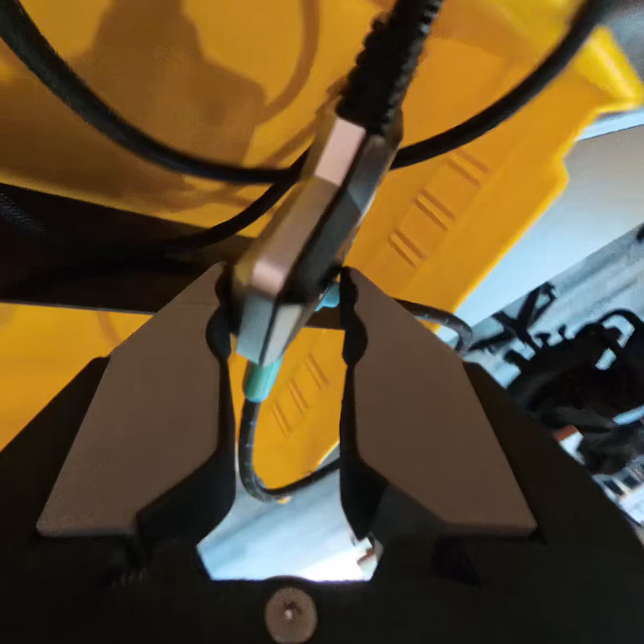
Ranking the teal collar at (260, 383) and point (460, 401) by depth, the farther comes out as the teal collar at (260, 383).
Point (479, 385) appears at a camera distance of 9.1 cm.
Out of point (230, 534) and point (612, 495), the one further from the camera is point (612, 495).
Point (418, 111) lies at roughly 21.8 cm from the camera.
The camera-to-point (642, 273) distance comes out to 276.8 cm.
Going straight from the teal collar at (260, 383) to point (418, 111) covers 16.0 cm.
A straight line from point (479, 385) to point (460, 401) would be 0.7 cm long.
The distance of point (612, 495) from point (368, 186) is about 525.3 cm.
